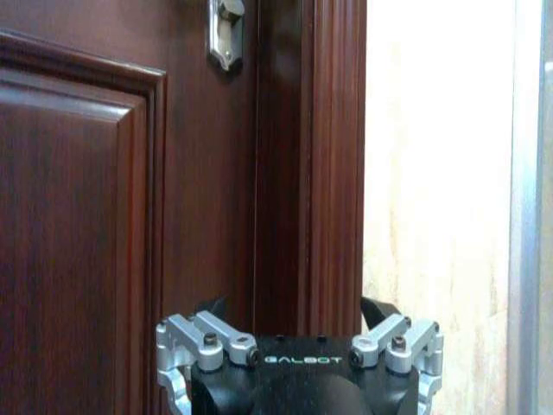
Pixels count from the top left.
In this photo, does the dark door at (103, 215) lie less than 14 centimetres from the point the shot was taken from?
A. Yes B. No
B
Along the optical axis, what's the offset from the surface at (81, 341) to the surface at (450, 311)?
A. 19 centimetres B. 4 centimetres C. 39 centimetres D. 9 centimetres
A
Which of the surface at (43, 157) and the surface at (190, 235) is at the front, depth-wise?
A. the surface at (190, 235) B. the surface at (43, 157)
B
